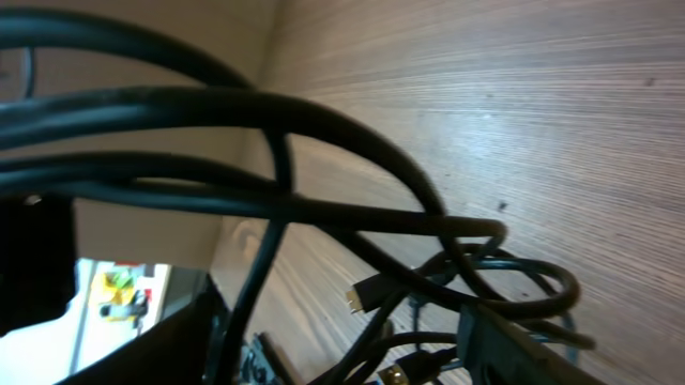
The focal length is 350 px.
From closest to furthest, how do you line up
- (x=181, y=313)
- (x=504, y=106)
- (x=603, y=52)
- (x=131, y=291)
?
(x=181, y=313)
(x=603, y=52)
(x=504, y=106)
(x=131, y=291)

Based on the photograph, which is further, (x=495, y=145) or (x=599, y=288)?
(x=495, y=145)

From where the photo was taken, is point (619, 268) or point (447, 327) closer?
point (619, 268)

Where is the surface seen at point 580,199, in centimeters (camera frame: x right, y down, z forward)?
(19.1, 0.6, 27.2)

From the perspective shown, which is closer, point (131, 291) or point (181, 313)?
point (181, 313)

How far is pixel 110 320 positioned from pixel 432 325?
7.856 feet

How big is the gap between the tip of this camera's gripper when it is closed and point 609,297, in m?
0.25

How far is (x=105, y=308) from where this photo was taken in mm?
2094

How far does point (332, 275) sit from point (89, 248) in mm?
689

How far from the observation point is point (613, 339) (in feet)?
0.79

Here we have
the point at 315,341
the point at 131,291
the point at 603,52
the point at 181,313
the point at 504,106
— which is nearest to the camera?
the point at 181,313

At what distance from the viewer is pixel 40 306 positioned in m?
0.14

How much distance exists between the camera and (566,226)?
278 mm

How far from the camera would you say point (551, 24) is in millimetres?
314

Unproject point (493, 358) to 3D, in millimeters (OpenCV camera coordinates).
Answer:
(35, 37, 77)

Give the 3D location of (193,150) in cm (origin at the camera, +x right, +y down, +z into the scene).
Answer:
(-37.4, -10.7, 88.9)

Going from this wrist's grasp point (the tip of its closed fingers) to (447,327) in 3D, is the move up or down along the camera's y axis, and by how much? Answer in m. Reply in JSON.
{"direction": "down", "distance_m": 0.102}

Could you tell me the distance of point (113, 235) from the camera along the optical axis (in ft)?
2.83

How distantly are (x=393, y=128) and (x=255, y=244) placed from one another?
1.452 ft

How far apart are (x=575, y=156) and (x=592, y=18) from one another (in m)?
0.12

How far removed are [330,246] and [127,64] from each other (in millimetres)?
643

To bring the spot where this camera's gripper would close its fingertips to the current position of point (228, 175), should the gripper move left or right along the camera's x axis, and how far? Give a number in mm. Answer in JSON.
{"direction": "left", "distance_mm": 23}

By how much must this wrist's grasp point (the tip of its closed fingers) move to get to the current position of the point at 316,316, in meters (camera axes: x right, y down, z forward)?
(-0.035, 0.157, 0.439)

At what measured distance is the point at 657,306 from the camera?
0.745 feet

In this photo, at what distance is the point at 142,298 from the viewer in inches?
86.01

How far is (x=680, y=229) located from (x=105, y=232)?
1.02 metres

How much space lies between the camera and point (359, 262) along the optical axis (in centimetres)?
47.3
